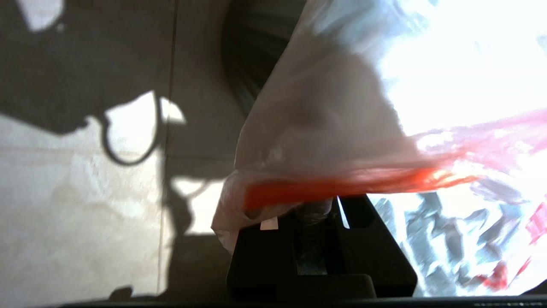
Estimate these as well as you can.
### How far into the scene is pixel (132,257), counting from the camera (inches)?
17.6 in.

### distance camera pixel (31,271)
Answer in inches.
15.9 in.

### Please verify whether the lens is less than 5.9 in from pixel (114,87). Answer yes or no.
No.

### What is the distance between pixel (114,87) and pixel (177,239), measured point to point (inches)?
10.1 in.

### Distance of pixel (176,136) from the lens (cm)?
38.4 cm.

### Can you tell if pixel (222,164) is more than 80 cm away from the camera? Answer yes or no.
No.

